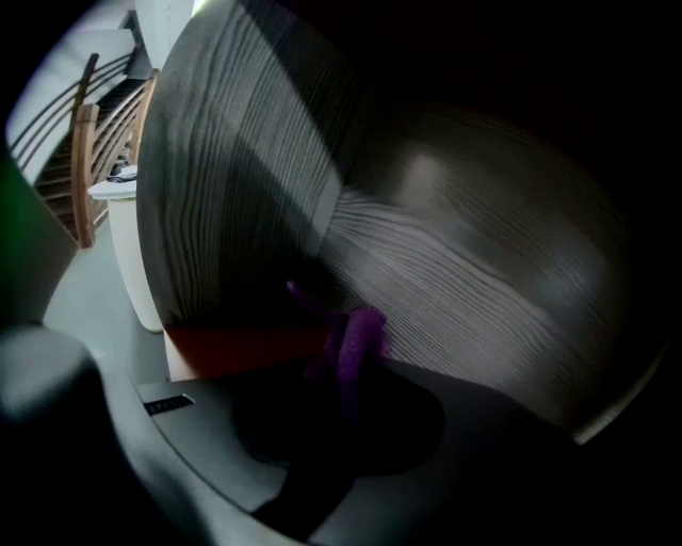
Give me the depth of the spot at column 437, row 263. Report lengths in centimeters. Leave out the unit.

9.0

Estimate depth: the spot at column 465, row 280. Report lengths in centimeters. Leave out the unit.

8.1

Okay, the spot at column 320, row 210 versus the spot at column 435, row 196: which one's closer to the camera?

spot at column 435, row 196

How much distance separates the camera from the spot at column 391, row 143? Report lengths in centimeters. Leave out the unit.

9.4

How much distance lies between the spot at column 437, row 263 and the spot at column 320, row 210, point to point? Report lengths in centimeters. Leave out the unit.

9.4

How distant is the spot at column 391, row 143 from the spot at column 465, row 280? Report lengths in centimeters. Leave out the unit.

10.5

